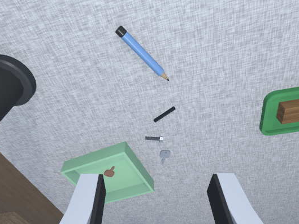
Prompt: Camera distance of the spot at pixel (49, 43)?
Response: Estimated at 13 inches.

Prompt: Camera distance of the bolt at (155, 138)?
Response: Estimated at 17 inches.

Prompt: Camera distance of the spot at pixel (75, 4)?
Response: Estimated at 12 inches.

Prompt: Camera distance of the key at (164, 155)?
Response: Estimated at 19 inches.

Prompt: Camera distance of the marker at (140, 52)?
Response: Estimated at 13 inches.

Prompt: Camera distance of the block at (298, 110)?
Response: Estimated at 15 inches.

